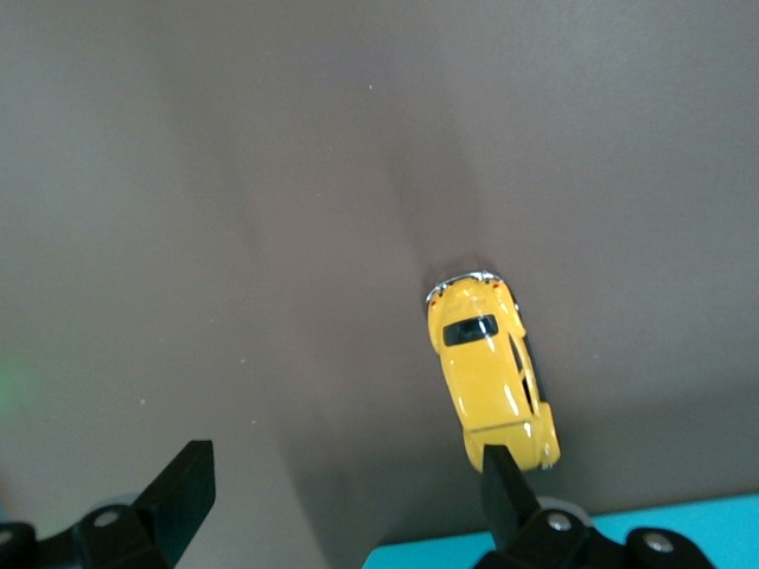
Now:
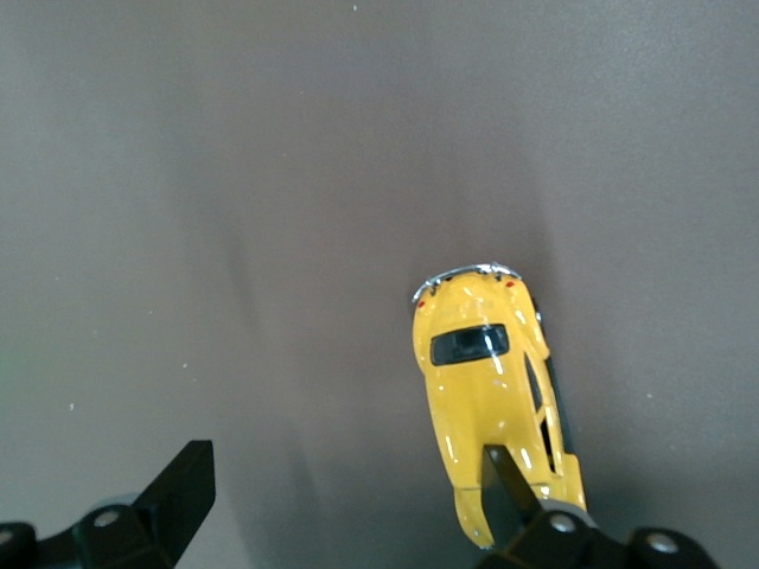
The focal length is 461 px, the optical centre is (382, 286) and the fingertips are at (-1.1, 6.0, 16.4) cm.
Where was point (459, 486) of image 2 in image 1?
[468, 429]
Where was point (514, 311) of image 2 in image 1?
[499, 304]
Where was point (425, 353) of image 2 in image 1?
[438, 338]
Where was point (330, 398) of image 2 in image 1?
[364, 374]
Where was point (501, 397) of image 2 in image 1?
[494, 366]
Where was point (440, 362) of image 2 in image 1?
[450, 343]
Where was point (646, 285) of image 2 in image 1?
[589, 279]
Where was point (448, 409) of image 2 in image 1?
[458, 377]
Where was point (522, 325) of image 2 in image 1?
[506, 314]
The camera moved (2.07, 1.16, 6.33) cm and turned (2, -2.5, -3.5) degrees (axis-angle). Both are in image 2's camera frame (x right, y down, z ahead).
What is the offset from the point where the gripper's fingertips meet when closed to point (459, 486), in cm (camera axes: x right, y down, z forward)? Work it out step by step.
Match in image 1: (468, 429)
Lens distortion: small
Without the rotation = (468, 429) rotated by (-2, 2.5, 3.5) degrees = (481, 454)
Parallax in y = 454 - 486 = -32 px
Pixels from centre = 454 - 286 = 168 px
Depth = (focal length * move down - pixels from centre * move ahead) / parallax = (461 * 1.16 - 168 * 6.33) / (-32) = (534.76 - 1063.44) / (-32) = -528.68 / (-32) = 16.5 cm
Right of the camera = (x - centre x) * depth / focal length = (459 - 382) * 16.5 / 461 = 2.8 cm
Down from the camera = (y - centre y) * depth / focal length = (486 - 286) * 16.5 / 461 = 7.2 cm
From the fingertips = (right, down, depth) - fingertips = (2.8, 7.2, 16.5) - (-1.1, 6.0, 16.4) = (3.9, 1.2, 0.1) cm
Between the fingers? maybe
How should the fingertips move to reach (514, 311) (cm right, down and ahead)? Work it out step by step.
Match in image 1: (499, 304)
Lens distortion: small
Without the rotation = (499, 304) rotated by (-2, 2.5, 3.5) degrees = (519, 328)
Parallax in y = 328 - 311 = 17 px
Pixels from centre = 328 - 286 = 42 px
Depth = (focal length * move down - pixels from centre * move ahead) / parallax = (461 * 1.16 - 42 * 6.33) / 17 = (534.76 - 265.86) / 17 = 268.9 / 17 = 15.8 cm
Right of the camera = (x - centre x) * depth / focal length = (514 - 382) * 15.8 / 461 = 4.5 cm
Down from the camera = (y - centre y) * depth / focal length = (311 - 286) * 15.8 / 461 = 0.9 cm
From the fingertips = (right, down, depth) - fingertips = (4.5, 0.9, 15.8) - (-1.1, 6.0, 16.4) = (5.6, -5.1, -0.6) cm
Between the fingers? no
